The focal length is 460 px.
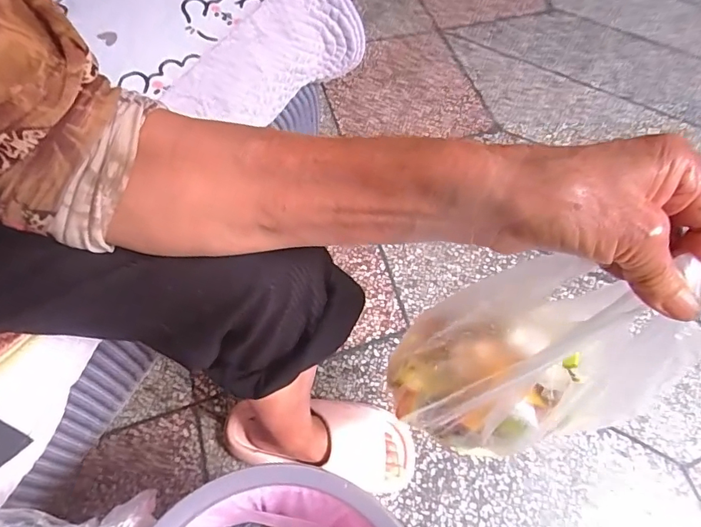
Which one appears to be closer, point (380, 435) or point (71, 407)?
point (71, 407)

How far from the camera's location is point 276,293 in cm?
29.7

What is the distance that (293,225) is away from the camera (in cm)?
23.6

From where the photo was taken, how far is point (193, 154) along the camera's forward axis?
9.11 inches

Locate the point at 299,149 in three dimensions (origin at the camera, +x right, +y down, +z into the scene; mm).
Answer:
(-25, -57, 226)

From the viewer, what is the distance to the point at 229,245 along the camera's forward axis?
247 mm

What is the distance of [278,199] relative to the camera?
0.761 feet

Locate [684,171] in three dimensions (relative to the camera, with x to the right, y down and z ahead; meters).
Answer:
(0.146, -0.040, 0.200)

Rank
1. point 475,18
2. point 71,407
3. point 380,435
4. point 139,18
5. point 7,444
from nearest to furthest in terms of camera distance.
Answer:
point 7,444, point 139,18, point 71,407, point 380,435, point 475,18

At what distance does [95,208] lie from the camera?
0.237 metres

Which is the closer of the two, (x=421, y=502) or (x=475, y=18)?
(x=421, y=502)

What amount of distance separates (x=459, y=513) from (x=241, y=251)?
22.72 inches

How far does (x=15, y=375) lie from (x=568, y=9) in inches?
58.88

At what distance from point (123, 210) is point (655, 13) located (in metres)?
1.591

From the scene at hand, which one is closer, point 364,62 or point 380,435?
point 380,435

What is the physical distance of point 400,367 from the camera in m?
0.419

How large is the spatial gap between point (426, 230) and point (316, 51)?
0.508m

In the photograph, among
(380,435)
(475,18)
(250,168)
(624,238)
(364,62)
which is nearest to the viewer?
(624,238)

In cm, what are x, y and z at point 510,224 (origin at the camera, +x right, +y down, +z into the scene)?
(7.1, -1.7, 20.5)

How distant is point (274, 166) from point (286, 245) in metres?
0.044

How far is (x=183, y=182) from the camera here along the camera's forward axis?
9.16 inches

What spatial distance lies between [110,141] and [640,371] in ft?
1.104

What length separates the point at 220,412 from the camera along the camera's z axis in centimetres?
70.1
